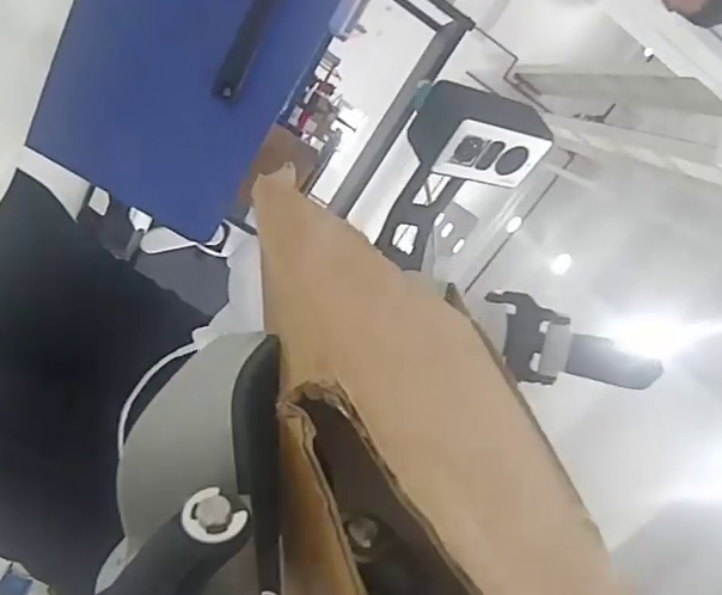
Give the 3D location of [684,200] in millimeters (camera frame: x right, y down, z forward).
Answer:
(3254, -960, 6325)

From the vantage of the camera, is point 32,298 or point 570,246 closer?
point 32,298

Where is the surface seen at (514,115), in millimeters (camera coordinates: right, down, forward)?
(75, -89, 311)

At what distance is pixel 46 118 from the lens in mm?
534

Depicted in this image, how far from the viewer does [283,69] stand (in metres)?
0.55

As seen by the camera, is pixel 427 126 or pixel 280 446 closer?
pixel 280 446

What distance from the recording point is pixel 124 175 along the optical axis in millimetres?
559

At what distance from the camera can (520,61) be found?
7.21 meters

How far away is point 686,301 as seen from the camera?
596.2cm

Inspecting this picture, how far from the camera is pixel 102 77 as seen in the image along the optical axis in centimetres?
52.5

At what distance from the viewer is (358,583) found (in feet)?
0.26

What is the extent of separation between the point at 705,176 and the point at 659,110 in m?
0.98

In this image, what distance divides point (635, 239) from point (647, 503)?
8.969 feet

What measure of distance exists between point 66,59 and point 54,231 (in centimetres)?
31.4

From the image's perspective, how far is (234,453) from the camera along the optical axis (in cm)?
9.9

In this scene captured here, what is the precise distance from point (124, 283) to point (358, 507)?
29.30 inches

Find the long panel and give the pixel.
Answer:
[456, 477]

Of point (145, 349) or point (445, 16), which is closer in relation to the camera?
point (145, 349)
